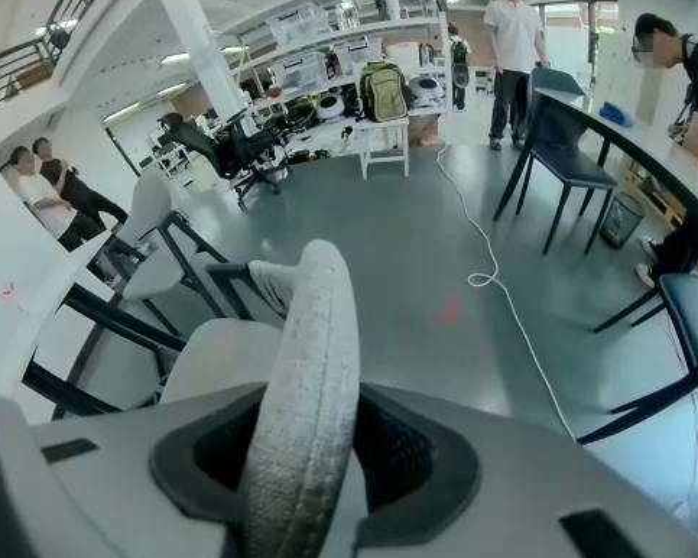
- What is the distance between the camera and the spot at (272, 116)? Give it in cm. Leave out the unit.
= 206
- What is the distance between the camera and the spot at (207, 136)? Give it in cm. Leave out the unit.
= 164
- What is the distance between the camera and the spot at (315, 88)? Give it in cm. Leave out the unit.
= 162
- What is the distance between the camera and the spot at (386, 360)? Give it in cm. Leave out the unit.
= 85
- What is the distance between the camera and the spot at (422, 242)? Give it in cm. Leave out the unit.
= 121
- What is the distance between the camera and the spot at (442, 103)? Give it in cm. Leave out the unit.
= 172
